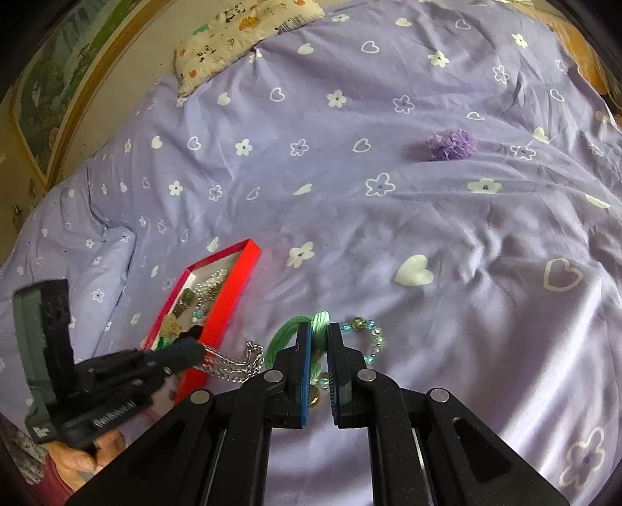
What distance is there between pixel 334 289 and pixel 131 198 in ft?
2.568

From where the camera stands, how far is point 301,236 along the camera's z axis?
0.326 m

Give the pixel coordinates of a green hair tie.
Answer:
[285,338]

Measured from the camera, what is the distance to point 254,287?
0.312 m

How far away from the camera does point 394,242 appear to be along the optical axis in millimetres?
238

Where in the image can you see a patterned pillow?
[241, 35]

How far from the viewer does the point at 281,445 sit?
139 mm

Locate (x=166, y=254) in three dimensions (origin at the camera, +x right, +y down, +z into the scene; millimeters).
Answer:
(-423, -37, 584)

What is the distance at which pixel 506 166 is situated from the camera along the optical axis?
0.719 feet

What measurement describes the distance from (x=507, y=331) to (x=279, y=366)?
6.01 inches

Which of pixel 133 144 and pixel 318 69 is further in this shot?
pixel 133 144

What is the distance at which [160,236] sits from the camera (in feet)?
2.066

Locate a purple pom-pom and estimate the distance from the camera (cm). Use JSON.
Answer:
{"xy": [451, 144], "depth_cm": 26.3}

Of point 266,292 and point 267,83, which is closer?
point 266,292

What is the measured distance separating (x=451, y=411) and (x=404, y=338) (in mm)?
115

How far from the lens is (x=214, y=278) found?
36.5 cm

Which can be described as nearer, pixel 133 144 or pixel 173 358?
pixel 173 358

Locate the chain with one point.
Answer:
(255, 366)

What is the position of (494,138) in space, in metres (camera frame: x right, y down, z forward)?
(0.293, -0.211, 0.268)

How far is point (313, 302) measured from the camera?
0.794 ft

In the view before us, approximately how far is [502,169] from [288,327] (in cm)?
31.2
